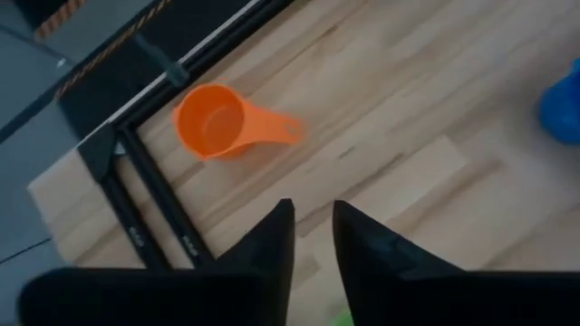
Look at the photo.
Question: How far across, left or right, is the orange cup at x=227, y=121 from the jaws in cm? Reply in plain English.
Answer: The left-right offset of the orange cup at x=227, y=121 with respect to the end effector is 9.4 cm to the left.

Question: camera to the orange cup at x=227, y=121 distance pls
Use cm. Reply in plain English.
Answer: The range from the camera to the orange cup at x=227, y=121 is 37.5 cm.

